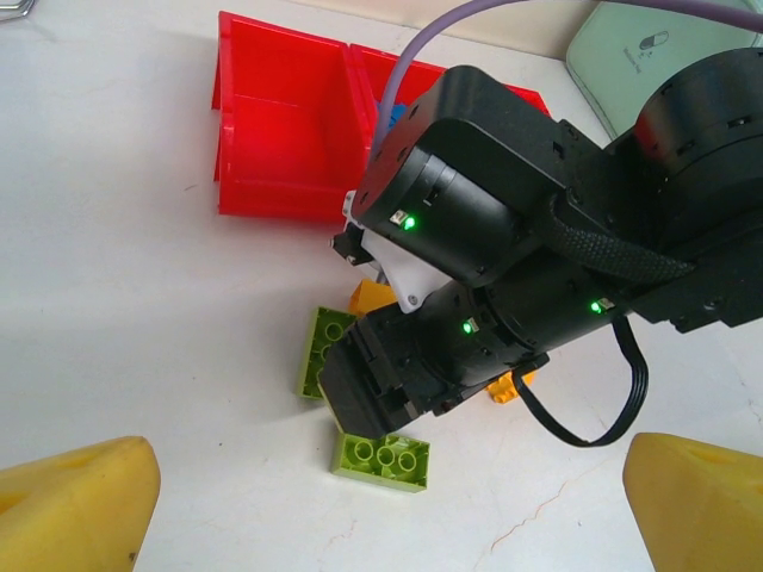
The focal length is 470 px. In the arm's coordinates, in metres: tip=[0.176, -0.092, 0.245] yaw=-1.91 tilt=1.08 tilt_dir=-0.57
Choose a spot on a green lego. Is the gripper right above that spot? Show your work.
Green lego: at (394, 461)
Where the gripper would land: (234, 549)
Offset right in the picture ≈ 0.095 m
Offset up in the picture ≈ 0.055 m
Picture right, in the arm's axes = (cos(yaw), sin(yaw)) = (cos(-1.91), sin(-1.91)) = (-0.333, -0.943)
Picture up, in the arm's axes = (-sin(yaw), cos(yaw)) = (0.943, -0.333)
Move = offset right · picture right + offset up · picture up = 0.095 · (-0.333, -0.943) + 0.055 · (0.943, -0.333) = (0.020, -0.108) m
Target = tip + move = (0.176, -0.092) + (0.020, -0.108) = (0.196, -0.200) m
Length of the move = √(0.020² + (-0.108)²) = 0.110 m
Lined up (within 0.02 m)? 0.110 ≥ 0.02, so no
